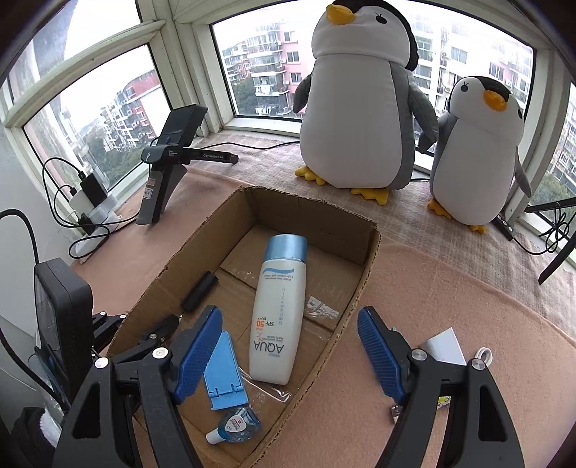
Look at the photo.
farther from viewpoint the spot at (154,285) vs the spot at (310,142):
the spot at (310,142)
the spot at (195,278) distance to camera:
0.237 metres
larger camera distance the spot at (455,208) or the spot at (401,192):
the spot at (401,192)
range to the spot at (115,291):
0.267 metres
